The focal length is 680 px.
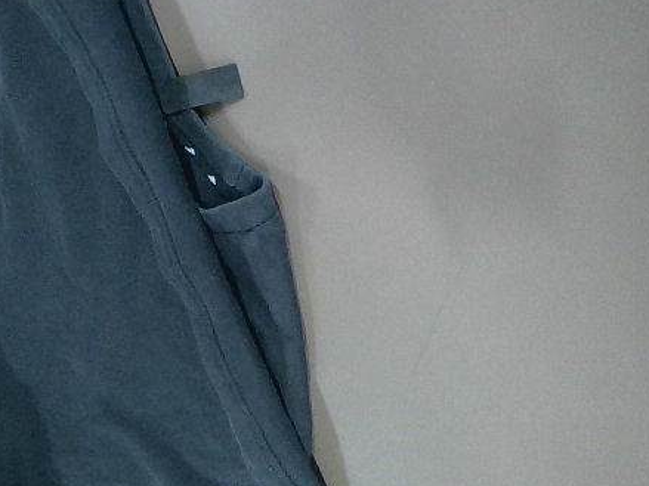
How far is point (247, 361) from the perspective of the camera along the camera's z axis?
34.3cm

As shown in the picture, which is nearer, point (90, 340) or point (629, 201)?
point (629, 201)

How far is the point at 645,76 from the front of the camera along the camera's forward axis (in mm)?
248

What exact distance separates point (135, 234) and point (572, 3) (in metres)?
0.234

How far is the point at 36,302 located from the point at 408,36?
27.1cm

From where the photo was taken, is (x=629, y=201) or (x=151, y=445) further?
(x=151, y=445)

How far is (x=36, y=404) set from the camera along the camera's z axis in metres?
0.432

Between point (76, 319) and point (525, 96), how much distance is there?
272mm

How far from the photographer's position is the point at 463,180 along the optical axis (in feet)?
0.936

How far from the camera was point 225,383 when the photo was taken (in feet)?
1.147

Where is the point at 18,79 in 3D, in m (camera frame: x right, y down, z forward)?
(-0.165, -0.088, 0.355)

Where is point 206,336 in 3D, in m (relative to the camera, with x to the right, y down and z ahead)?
(-0.060, 0.047, 0.345)

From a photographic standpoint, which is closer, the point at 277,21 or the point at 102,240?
the point at 277,21

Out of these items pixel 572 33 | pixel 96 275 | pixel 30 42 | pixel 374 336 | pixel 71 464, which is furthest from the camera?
pixel 71 464

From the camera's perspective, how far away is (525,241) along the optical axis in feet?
0.925

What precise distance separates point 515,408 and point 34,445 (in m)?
0.311

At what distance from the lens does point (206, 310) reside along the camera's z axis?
34.1cm

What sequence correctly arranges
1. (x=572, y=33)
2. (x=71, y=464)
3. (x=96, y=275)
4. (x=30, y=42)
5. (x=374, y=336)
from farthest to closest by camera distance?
(x=71, y=464) → (x=96, y=275) → (x=30, y=42) → (x=374, y=336) → (x=572, y=33)

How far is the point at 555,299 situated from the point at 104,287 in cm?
23.3

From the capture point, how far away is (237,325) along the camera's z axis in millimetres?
340

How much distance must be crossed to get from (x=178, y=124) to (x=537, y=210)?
169 mm

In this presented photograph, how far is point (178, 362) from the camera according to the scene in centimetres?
36.9

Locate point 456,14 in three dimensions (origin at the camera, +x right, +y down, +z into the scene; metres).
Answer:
(0.051, -0.090, 0.268)
